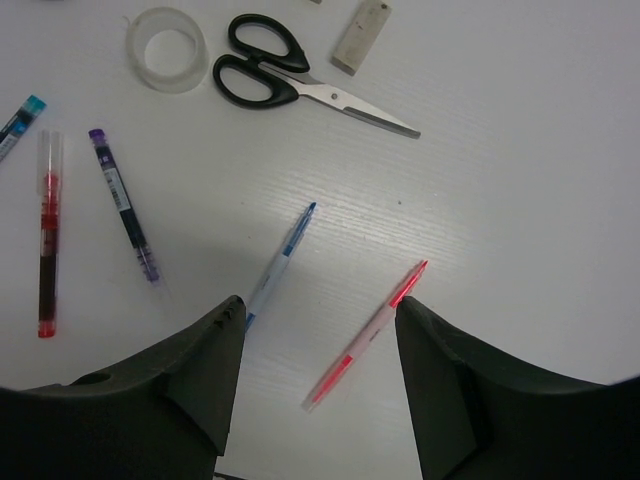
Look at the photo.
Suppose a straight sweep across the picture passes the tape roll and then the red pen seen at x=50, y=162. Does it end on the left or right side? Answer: left
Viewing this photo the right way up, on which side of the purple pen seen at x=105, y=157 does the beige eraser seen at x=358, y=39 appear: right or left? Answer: right
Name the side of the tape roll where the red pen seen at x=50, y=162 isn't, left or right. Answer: right
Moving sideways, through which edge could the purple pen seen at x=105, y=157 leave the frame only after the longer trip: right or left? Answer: right
